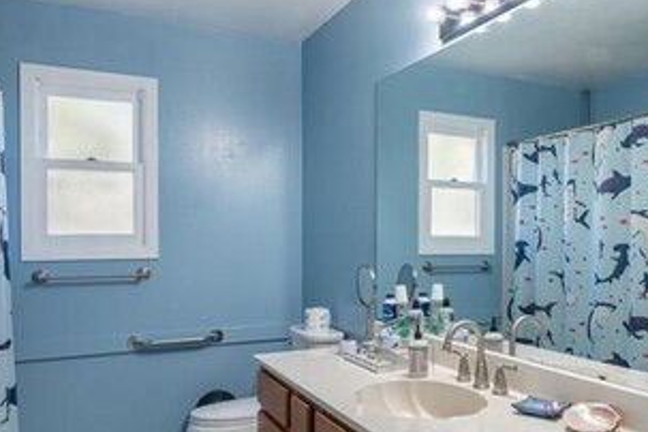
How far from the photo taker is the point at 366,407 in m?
1.81

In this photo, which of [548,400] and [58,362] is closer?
[548,400]

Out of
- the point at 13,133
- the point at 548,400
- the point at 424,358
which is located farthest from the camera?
the point at 13,133

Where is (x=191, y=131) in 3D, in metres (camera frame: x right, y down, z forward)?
(-0.66, -0.44, 3.47)

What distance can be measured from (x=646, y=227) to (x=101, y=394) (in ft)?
9.15

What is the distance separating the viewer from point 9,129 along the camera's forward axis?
3.22 metres

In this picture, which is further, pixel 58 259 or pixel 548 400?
pixel 58 259

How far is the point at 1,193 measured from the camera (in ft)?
9.31

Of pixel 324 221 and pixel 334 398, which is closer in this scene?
pixel 334 398

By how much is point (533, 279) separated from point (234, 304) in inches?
79.5

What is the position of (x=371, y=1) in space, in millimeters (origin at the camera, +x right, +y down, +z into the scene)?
(238, -980, 2855)

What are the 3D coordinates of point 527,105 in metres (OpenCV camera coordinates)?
(0.67, -0.36, 1.92)

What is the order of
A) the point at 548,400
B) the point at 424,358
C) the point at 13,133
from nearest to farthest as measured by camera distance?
the point at 548,400, the point at 424,358, the point at 13,133

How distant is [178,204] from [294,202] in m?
0.62

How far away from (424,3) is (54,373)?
8.11ft

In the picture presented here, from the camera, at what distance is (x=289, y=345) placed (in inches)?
141

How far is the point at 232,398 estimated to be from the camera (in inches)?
133

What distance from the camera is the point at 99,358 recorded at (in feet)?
10.9

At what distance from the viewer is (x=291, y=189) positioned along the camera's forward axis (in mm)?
3653

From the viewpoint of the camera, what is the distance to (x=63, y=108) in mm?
3333

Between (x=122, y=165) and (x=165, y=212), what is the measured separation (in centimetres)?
31

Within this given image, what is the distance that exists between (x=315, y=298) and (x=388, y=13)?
156cm

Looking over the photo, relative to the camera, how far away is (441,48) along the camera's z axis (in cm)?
227
